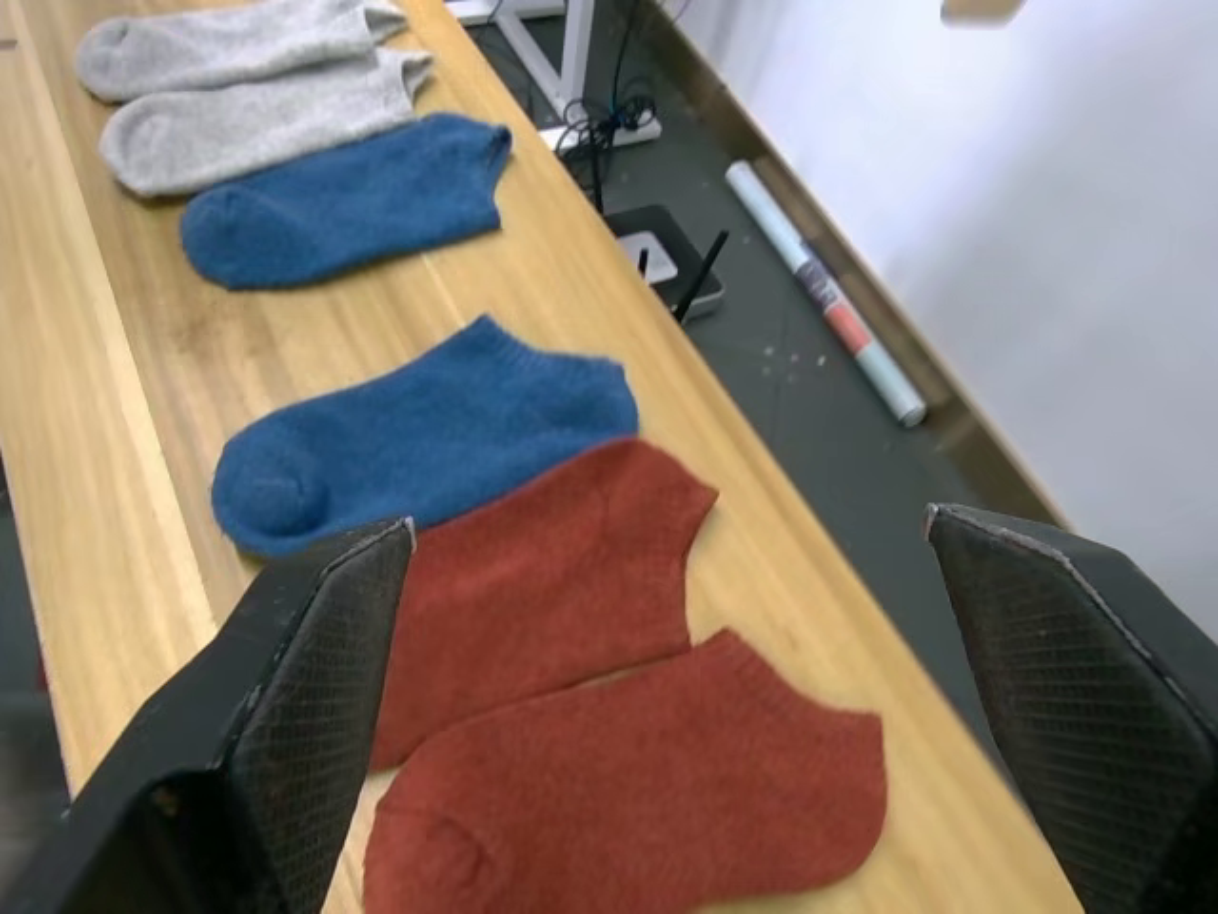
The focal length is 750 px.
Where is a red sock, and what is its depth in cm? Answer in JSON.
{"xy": [543, 591], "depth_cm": 29.7}
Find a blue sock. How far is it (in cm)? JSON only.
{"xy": [412, 189], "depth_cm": 41.2}
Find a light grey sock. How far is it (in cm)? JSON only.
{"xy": [176, 141], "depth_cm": 39.1}
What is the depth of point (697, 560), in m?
0.329
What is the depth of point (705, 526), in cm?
34.0
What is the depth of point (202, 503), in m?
0.301
